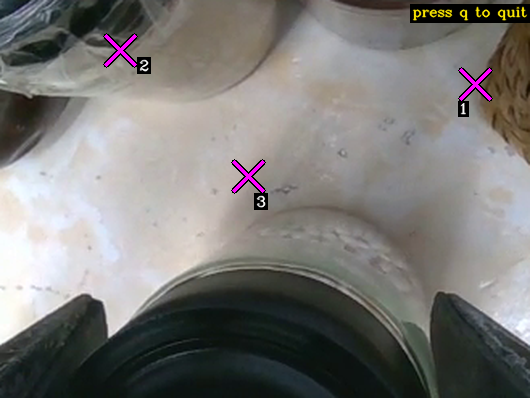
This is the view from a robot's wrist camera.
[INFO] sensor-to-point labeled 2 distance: 11.7 centimeters.
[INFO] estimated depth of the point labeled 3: 20.8 centimeters.
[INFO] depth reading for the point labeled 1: 19.3 centimeters.
